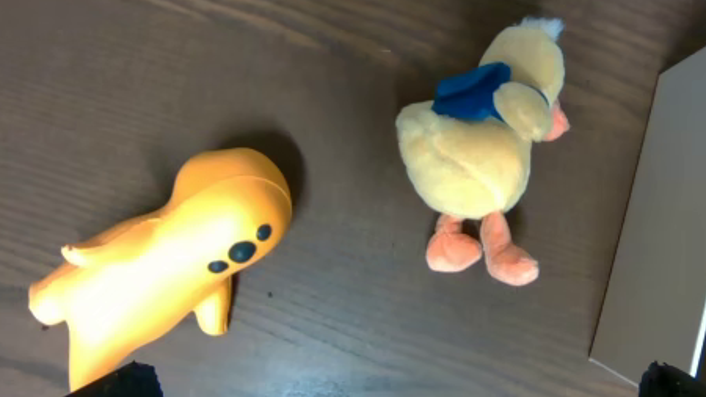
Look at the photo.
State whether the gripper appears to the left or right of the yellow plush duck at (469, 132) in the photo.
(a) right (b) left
b

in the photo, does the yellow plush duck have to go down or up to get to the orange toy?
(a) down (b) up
a

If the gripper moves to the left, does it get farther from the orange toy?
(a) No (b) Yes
a

